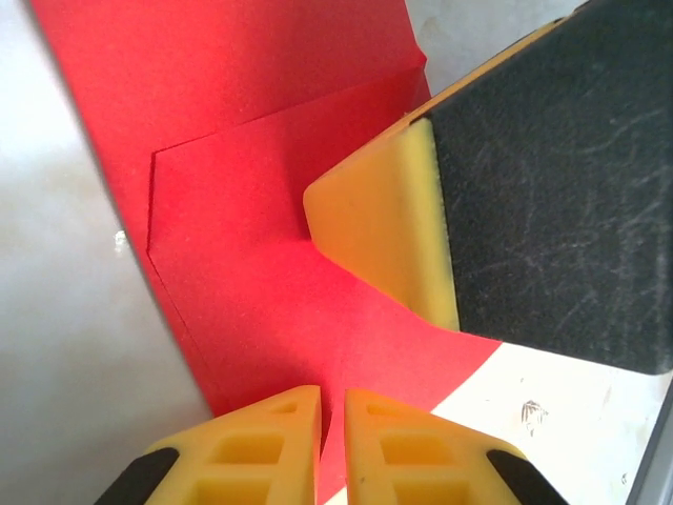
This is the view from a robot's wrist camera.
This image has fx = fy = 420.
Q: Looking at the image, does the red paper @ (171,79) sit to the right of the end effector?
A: No
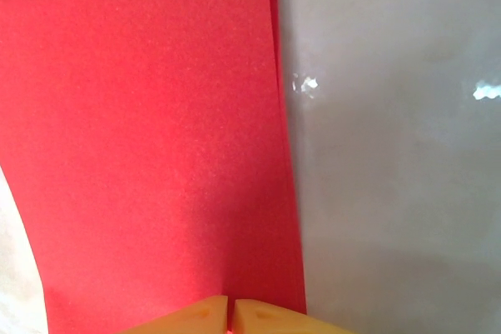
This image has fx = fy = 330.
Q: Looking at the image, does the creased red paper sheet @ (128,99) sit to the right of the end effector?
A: No
